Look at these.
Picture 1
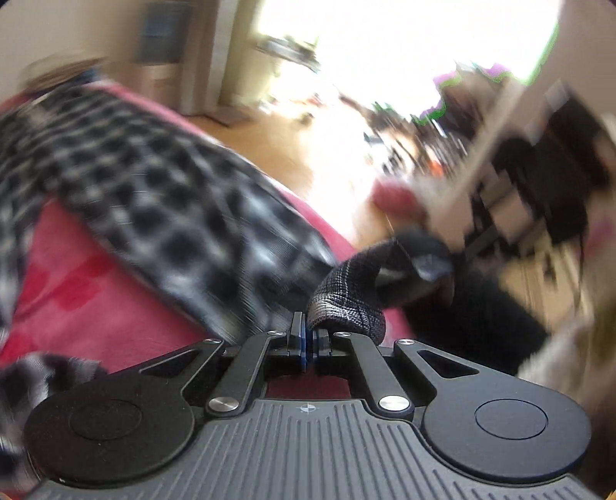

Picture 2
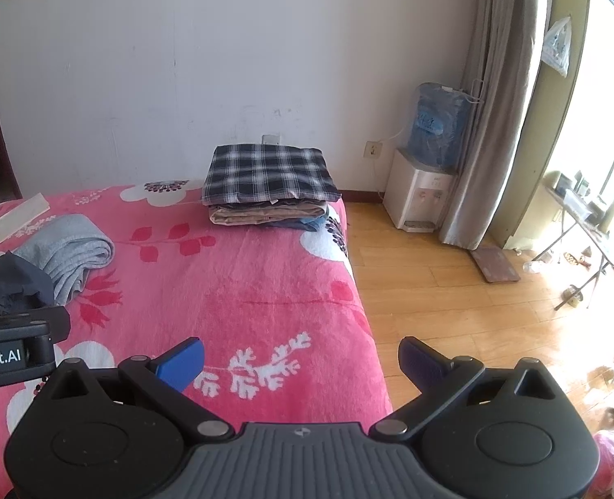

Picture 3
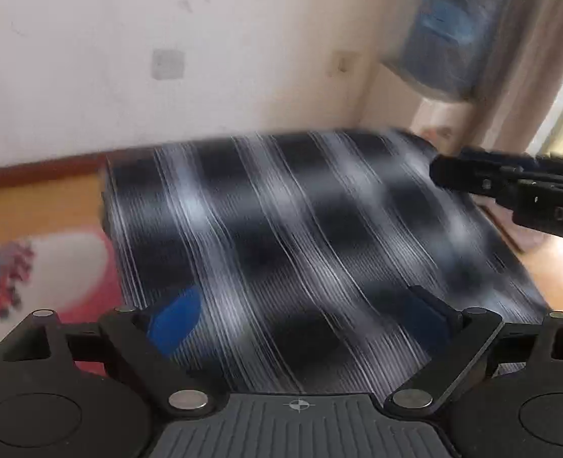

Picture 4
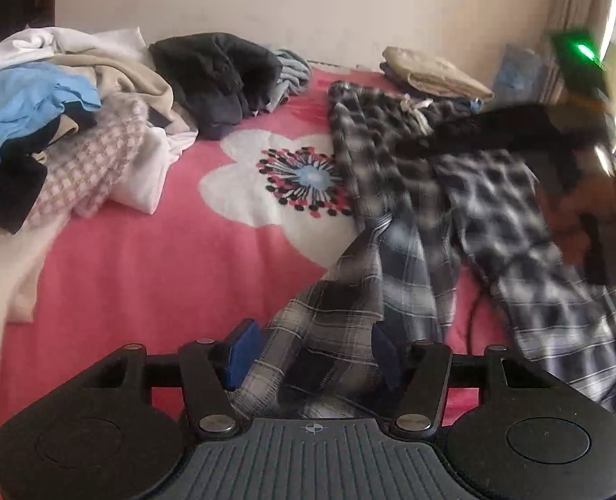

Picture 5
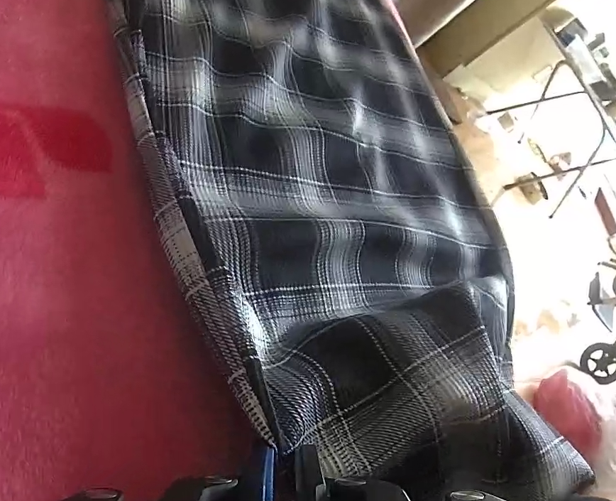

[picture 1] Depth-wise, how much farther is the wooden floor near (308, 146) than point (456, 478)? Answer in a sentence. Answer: The gap is 172.1cm.
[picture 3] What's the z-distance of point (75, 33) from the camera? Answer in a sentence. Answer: It's 66.8cm away.
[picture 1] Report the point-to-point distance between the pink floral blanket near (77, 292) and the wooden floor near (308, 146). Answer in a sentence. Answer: It comes to 172.7cm.
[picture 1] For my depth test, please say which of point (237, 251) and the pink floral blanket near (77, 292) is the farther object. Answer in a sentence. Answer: Point (237, 251) is more distant.
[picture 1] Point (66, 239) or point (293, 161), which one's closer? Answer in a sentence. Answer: Point (66, 239) is nearer the lens.
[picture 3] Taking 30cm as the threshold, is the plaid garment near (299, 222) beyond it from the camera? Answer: No.
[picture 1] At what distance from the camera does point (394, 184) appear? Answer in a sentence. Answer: Its depth is about 150.0cm.
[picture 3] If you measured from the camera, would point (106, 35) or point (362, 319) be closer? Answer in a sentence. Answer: Point (362, 319) is closer.
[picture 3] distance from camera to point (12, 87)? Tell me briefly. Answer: Roughly 68.9cm.
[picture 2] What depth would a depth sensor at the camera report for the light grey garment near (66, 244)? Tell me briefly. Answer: Roughly 40.2cm from the viewpoint.
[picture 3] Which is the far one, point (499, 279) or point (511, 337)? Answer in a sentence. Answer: Point (499, 279) is the farther one.
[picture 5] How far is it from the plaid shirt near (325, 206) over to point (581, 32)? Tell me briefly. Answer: Approximately 185.9cm.
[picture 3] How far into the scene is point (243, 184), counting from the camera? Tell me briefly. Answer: Somewhere near 22.7cm.
